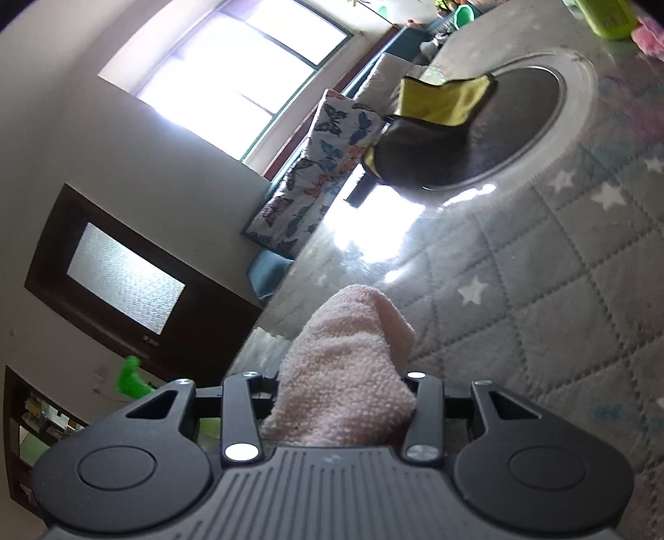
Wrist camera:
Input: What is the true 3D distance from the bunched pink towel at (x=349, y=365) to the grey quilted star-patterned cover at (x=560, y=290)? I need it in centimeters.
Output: They're about 13.5 centimeters apart.
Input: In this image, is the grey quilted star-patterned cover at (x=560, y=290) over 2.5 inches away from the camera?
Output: Yep.
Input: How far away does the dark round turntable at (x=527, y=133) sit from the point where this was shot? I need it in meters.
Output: Close to 0.231 meters.
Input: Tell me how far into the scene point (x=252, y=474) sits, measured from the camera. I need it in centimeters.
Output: That's 5.1 centimeters.
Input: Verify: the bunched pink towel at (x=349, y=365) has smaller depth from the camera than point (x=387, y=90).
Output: Yep.
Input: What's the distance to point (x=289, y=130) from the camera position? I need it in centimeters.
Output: 258.0 centimeters.
